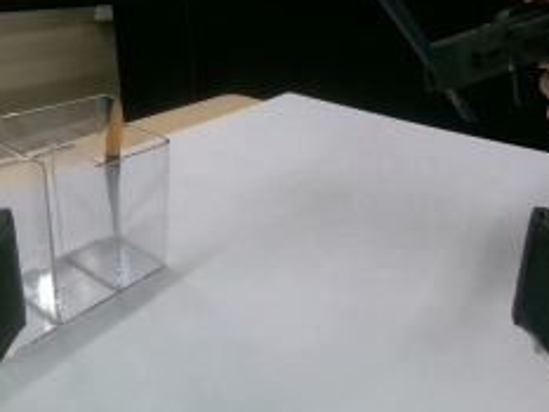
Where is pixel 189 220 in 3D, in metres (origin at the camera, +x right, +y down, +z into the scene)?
(-0.065, 0.011, 0.382)

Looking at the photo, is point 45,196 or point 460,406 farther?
point 460,406

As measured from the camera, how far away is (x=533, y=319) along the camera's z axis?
89mm

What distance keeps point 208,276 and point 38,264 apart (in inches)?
4.42

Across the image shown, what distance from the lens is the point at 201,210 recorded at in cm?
39.7

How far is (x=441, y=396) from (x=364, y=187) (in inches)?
9.17

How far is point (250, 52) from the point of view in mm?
1583

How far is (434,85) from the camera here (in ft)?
0.891

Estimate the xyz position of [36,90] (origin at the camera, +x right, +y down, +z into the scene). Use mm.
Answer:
(-802, -389, 1631)

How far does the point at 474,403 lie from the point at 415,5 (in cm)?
118.1

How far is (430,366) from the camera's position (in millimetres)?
275

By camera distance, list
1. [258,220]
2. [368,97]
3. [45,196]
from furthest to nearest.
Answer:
[368,97], [258,220], [45,196]

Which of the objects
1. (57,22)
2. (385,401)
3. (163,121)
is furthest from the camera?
(57,22)

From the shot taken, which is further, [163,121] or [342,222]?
[163,121]

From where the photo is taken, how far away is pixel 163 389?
0.237 meters

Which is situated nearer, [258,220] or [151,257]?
[151,257]

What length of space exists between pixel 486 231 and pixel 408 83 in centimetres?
99.3

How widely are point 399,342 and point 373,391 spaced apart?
1.67 inches

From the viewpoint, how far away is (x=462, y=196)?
46.4 cm

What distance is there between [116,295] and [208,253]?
0.074m

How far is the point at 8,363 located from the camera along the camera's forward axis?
0.779ft

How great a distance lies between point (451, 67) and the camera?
0.872ft

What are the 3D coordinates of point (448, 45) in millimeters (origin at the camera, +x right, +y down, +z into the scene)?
(86, -80, 263)
